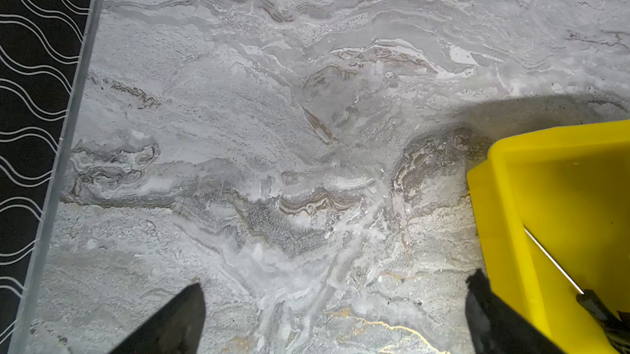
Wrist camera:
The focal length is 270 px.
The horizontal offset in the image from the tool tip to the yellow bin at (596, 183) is 10.2 inches to the right.
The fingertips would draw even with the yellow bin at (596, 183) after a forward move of 6.5 inches.
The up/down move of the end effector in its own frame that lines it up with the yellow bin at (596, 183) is 2.4 inches down.
